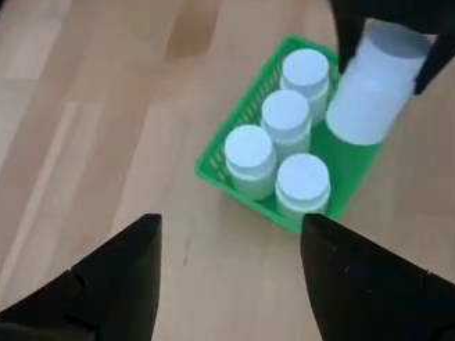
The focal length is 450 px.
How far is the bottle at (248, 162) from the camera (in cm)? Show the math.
Real span ~ 3.9 cm
Endpoints: (225, 162), (276, 162)
Span in pixels = 276 - 225 = 51 px
Distance from the camera = focal length * real span / span in pixels = 450 * 3.9 / 51 = 34.4 cm
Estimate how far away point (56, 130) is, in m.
0.475
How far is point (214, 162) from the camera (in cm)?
36.9
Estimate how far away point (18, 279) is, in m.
0.411
